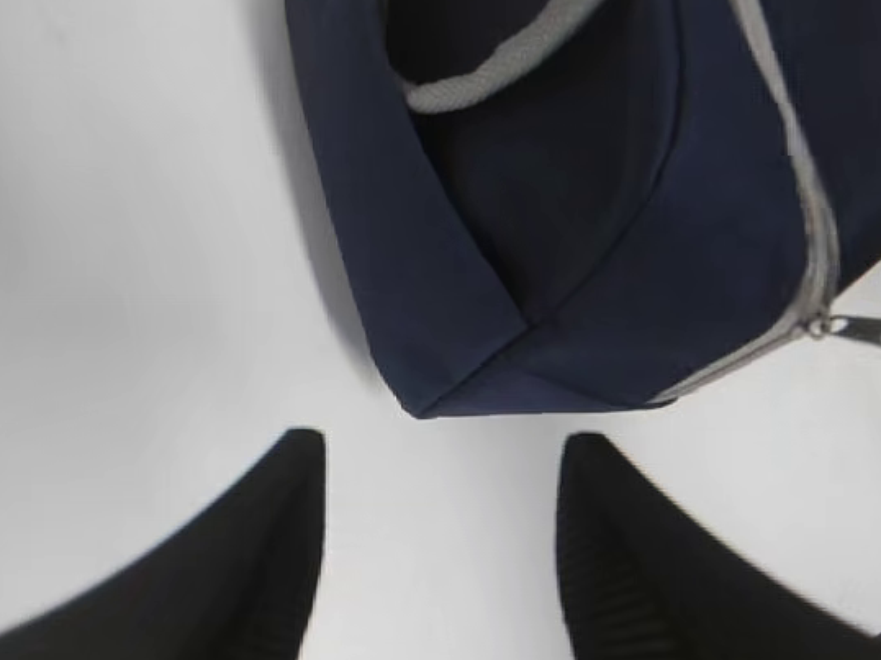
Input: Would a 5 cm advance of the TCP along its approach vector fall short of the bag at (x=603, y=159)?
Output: yes
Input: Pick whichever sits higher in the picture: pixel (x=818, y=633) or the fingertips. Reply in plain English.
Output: In the picture, the fingertips appear higher than pixel (x=818, y=633).
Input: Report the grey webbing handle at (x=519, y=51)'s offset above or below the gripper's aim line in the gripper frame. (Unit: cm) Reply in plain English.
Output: In the gripper frame, the vertical correction needed to align with the grey webbing handle at (x=519, y=51) is 6.0 cm up.
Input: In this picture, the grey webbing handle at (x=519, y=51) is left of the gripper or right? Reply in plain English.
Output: For alignment with the grey webbing handle at (x=519, y=51), the direction of travel is right.
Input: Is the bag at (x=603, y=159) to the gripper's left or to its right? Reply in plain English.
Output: The lateral correction needed for the bag at (x=603, y=159) is to the right.
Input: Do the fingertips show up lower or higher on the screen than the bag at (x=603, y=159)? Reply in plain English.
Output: In the frame, the fingertips appear lower than the bag at (x=603, y=159).
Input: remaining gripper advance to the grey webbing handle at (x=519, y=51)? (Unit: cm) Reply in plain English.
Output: In the gripper's forward direction, the gap from the tips to the grey webbing handle at (x=519, y=51) measures 12.6 cm.
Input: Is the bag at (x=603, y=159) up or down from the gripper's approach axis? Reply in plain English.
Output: To aim directly at the bag at (x=603, y=159), the end effector must shift, in its own frame, up.
